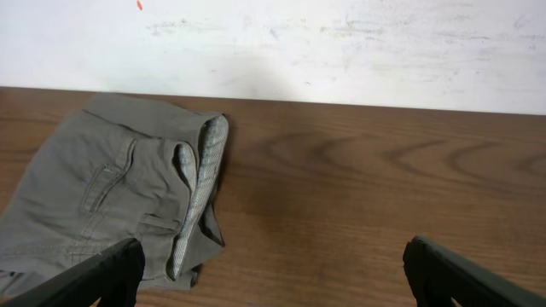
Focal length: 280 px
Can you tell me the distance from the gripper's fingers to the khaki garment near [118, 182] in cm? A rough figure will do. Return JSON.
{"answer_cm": 34}

